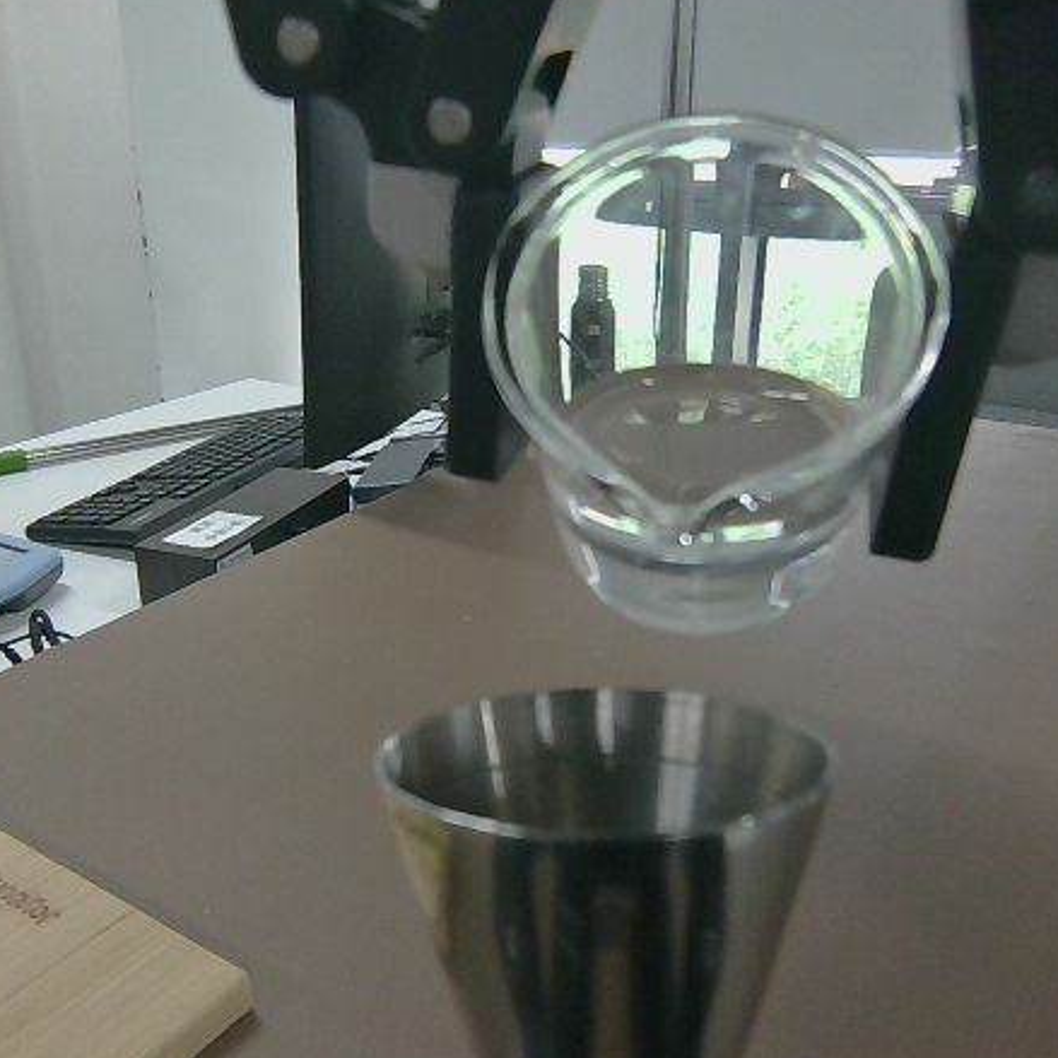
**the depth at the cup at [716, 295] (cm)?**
12.9 centimeters

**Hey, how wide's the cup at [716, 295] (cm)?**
5.0 centimeters

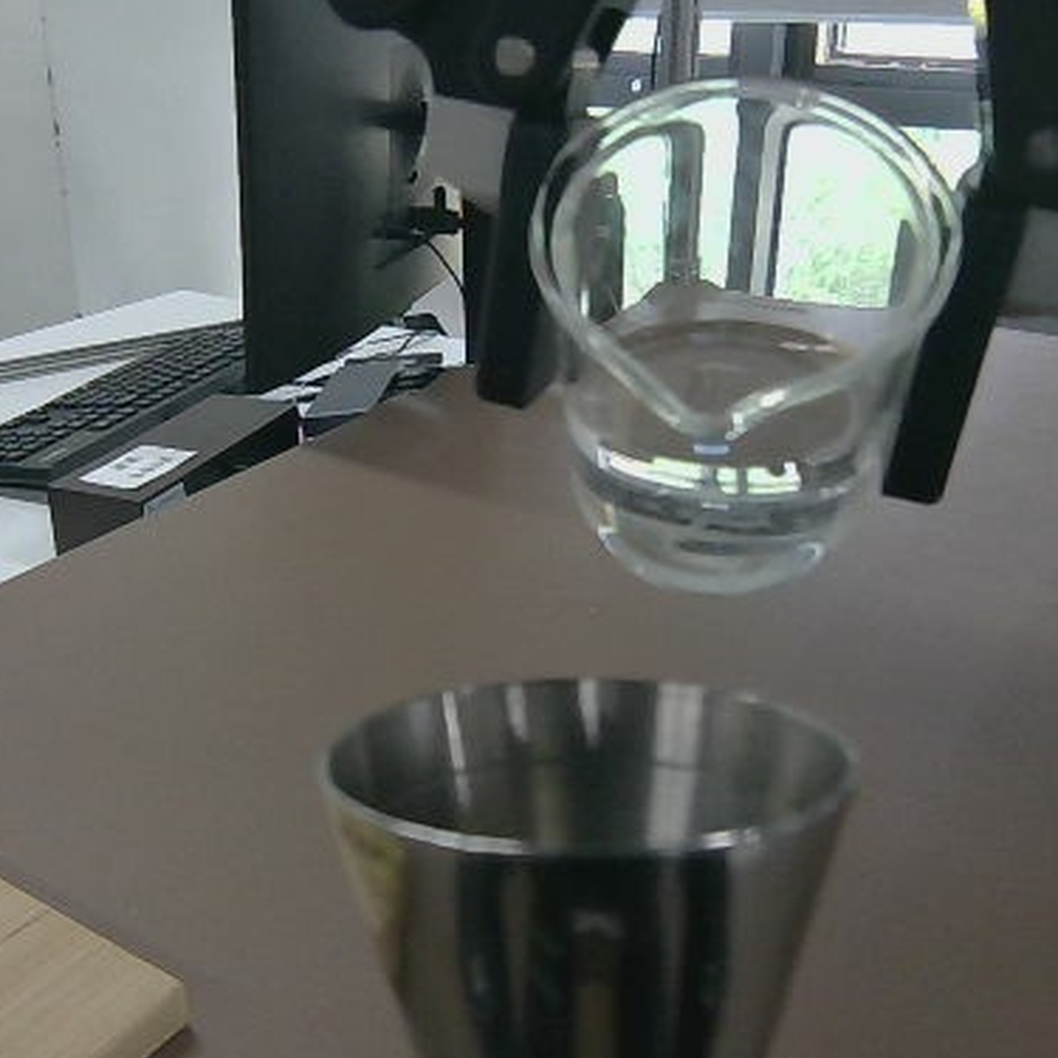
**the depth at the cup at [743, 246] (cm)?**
15.9 centimeters

